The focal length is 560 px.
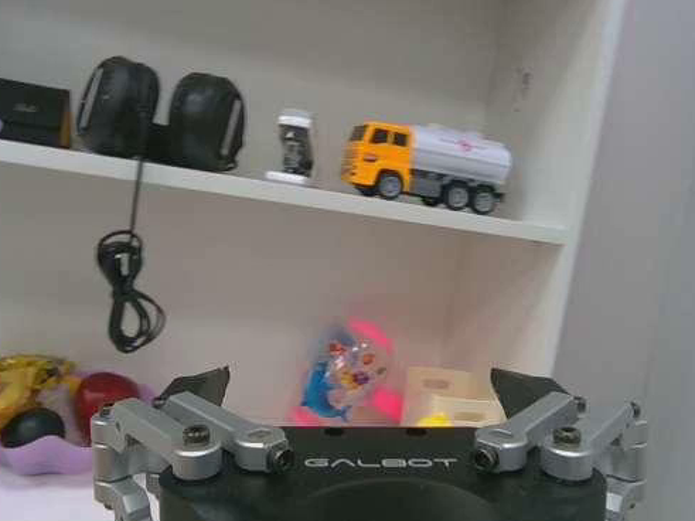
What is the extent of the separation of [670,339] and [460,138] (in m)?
0.624

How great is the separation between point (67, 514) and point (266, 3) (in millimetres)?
648

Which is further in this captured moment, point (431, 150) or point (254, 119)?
point (254, 119)

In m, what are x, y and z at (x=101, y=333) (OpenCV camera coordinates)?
(-0.336, 0.099, 0.748)

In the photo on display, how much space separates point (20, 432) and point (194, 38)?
0.516 meters

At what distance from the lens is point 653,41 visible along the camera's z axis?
3.089 ft

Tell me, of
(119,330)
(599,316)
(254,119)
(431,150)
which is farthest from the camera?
(599,316)

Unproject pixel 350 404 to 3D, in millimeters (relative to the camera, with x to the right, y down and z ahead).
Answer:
(4, 192, 744)

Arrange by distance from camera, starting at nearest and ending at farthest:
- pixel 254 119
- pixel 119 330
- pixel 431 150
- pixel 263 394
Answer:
1. pixel 119 330
2. pixel 431 150
3. pixel 254 119
4. pixel 263 394

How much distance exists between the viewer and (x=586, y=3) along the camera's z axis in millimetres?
650

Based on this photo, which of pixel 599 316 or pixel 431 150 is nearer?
pixel 431 150

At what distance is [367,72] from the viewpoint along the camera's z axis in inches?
31.07

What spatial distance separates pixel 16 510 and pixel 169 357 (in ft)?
0.935

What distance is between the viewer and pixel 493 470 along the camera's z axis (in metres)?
0.126

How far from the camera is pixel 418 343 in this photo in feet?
2.886

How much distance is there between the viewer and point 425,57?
2.650ft

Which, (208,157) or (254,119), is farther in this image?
(254,119)

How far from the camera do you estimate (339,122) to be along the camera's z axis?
791 mm

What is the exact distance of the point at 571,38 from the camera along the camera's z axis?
2.197 ft

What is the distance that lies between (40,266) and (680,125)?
3.457 feet

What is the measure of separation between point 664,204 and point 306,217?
0.658 meters

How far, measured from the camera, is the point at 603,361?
3.332ft

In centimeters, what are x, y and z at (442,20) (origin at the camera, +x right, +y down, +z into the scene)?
(13.8, -35.1, 80.4)
